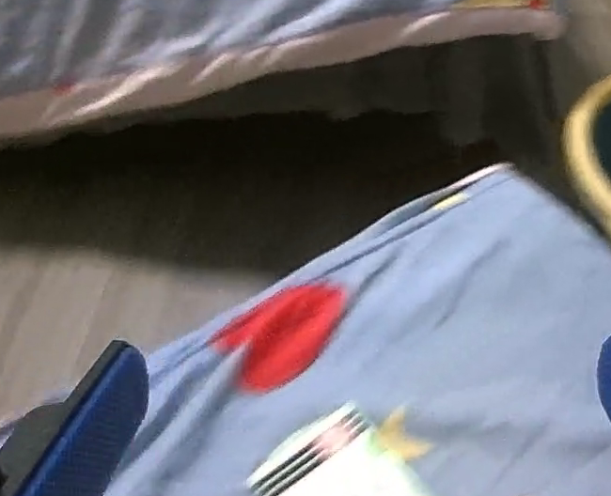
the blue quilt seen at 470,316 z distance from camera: 36.4 cm.
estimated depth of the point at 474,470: 30.2 cm.
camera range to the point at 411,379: 34.6 cm.
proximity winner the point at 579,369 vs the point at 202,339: The point at 579,369.
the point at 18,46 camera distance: 64.7 cm.
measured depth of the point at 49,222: 86.2 cm.
